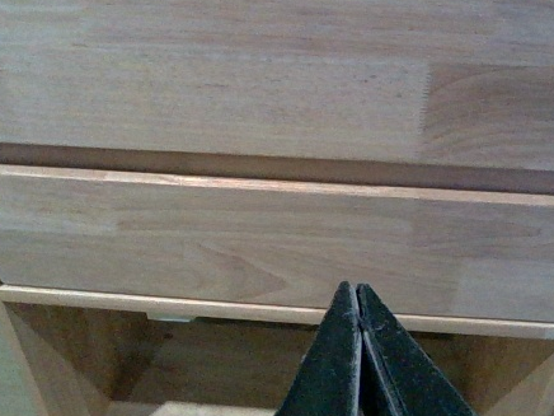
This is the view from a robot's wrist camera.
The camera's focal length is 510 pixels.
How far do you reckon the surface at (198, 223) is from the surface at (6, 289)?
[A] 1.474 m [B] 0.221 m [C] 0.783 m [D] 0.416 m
B

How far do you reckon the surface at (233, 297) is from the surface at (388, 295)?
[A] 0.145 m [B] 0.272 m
A

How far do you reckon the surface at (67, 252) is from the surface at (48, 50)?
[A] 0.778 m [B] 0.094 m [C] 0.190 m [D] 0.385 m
C

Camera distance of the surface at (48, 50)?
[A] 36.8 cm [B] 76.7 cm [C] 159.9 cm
A

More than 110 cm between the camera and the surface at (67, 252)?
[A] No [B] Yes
A

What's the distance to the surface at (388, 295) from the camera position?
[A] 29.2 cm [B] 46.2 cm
B

